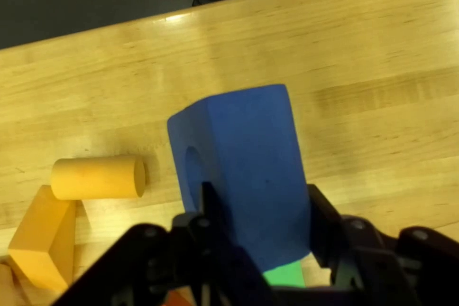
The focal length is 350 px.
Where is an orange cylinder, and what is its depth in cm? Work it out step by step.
Pixel: (88, 178)
Edges: (96, 158), (99, 198)
Size in the image = √((99 - 96)² + (198 - 158)²) = 40 px
Actual size ≈ 3.5 cm
Distance = focal length × actual size / size in the image = 350 × 3.5 / 40 = 30.6 cm
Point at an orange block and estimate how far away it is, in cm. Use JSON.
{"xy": [42, 243], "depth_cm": 29.6}
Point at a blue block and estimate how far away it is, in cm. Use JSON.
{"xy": [232, 133], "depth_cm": 14.1}
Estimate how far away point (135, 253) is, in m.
0.105
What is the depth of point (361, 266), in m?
0.094
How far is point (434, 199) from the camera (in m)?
0.309
